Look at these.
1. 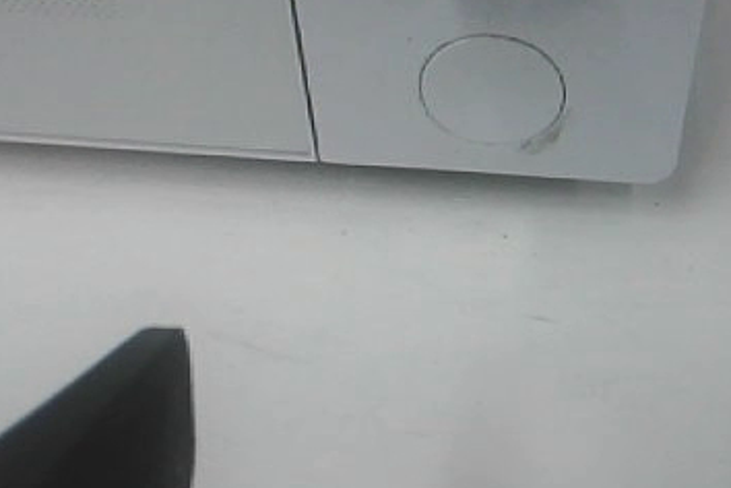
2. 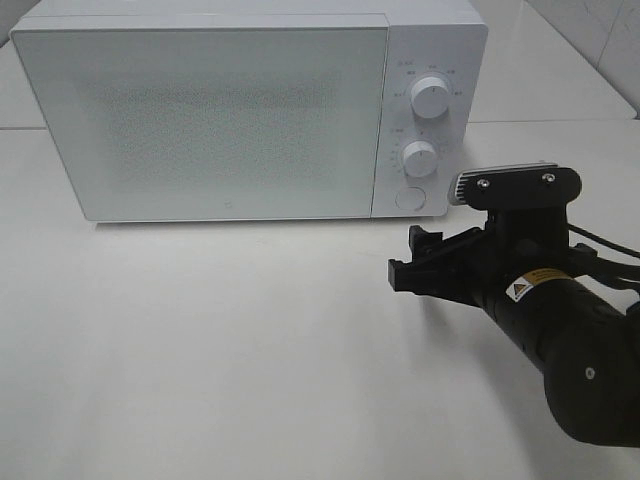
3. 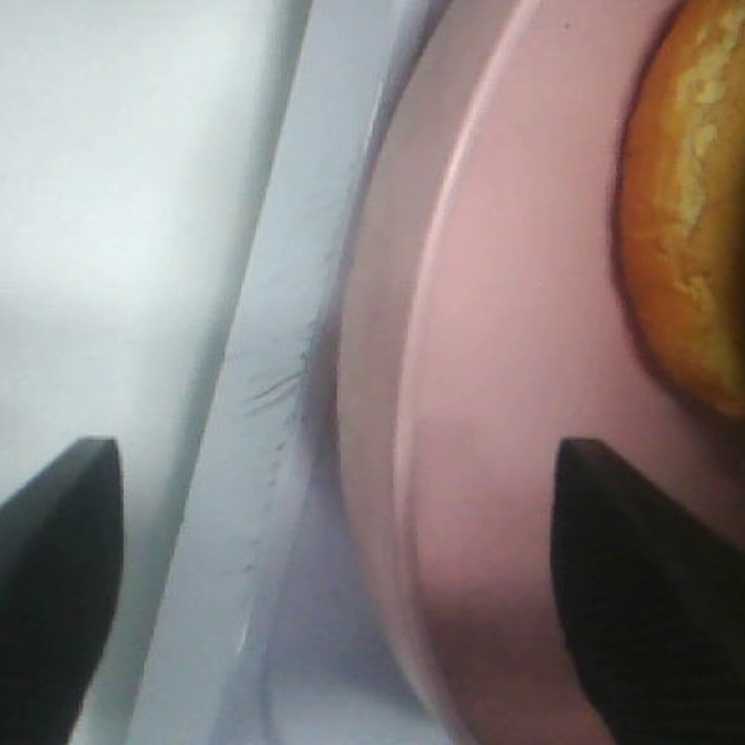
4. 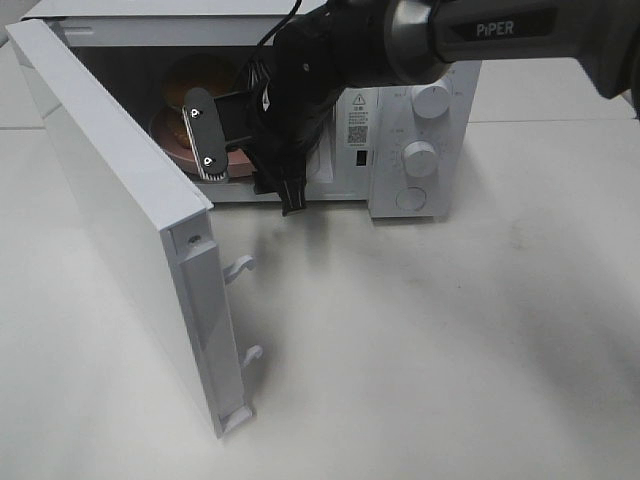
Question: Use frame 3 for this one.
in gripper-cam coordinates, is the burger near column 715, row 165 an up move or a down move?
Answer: Head up to aim at the burger near column 715, row 165.

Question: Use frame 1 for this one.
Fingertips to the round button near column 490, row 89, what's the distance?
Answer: It measures 0.135 m.

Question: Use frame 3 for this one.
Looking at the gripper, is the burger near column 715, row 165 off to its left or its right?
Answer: Right.

